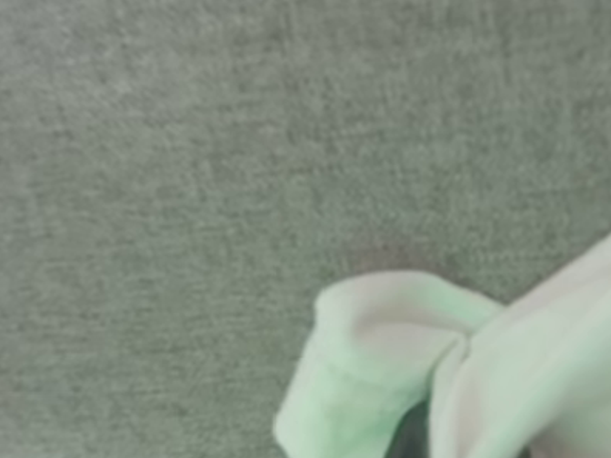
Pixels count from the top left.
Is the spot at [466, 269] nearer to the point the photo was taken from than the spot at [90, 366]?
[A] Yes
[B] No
A

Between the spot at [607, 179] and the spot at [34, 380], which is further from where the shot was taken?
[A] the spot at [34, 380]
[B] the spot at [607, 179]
A

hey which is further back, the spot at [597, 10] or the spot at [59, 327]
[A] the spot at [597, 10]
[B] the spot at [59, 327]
B

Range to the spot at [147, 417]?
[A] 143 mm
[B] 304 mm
A

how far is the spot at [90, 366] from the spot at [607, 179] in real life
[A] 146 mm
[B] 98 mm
B

